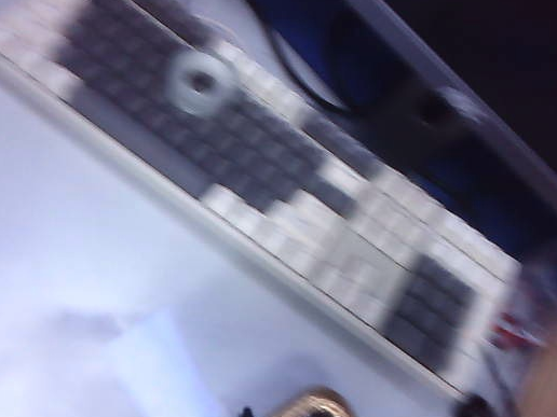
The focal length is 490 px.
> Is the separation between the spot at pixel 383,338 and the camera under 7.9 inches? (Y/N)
N
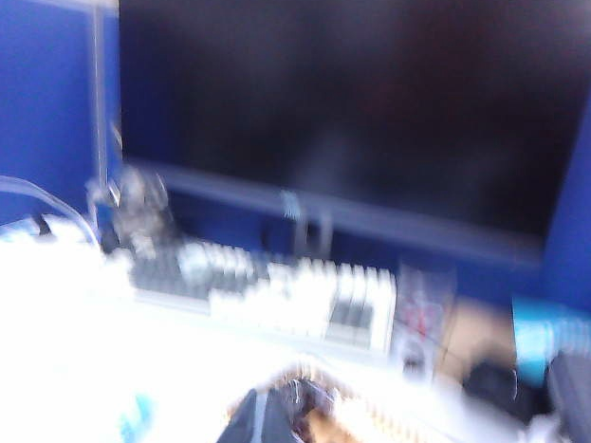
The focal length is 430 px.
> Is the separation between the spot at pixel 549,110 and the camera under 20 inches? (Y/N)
Y
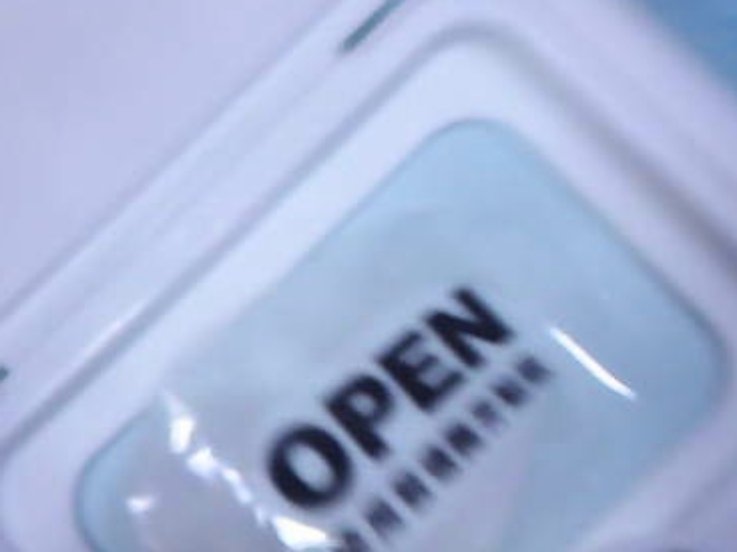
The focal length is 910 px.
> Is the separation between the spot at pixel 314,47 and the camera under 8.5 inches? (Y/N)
Y
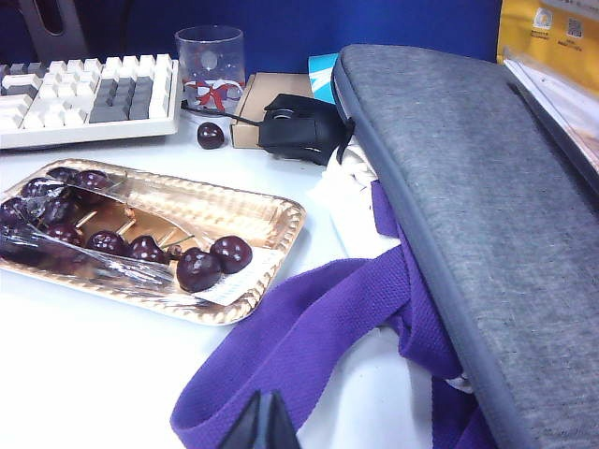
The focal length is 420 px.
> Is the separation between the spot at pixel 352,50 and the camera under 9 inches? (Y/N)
N
